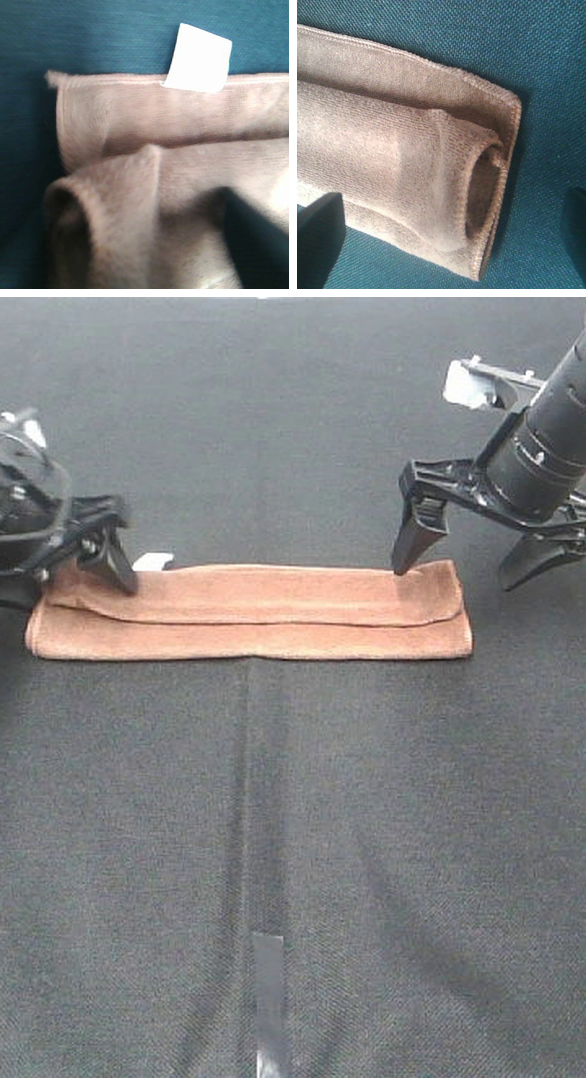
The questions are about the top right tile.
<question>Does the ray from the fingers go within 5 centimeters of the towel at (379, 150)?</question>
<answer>Yes.</answer>
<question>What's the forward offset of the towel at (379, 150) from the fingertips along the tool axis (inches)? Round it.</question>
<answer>1 inch.</answer>
